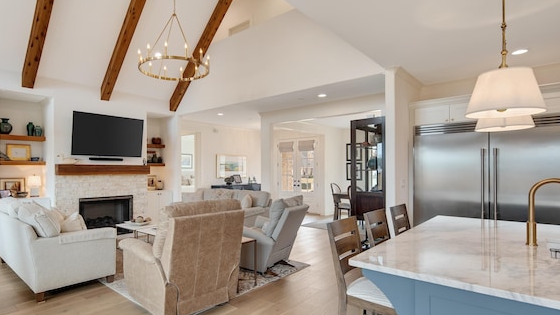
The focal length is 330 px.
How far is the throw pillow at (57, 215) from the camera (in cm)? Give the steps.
Opposite edges: (50, 207), (63, 221)
Physical size ≈ 23.1 cm
Size in the image = sqrt((63 - 50)^2 + (221 - 207)^2) = 19 px
Depth = focal length * physical size / size in the image = 330 * 23.1 / 19 = 401.2 cm
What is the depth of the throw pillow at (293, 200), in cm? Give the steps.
Opposite edges: (284, 202), (303, 198)
Physical size ≈ 25.1 cm
Size in the image = sqrt((303 - 284)^2 + (202 - 198)^2) = 19 px
Depth = focal length * physical size / size in the image = 330 * 25.1 / 19 = 435.9 cm
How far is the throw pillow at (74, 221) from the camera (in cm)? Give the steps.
Opposite edges: (61, 227), (87, 227)
Physical size ≈ 30.4 cm
Size in the image = 87 - 61 = 26 px
Depth = focal length * physical size / size in the image = 330 * 30.4 / 26 = 385.8 cm
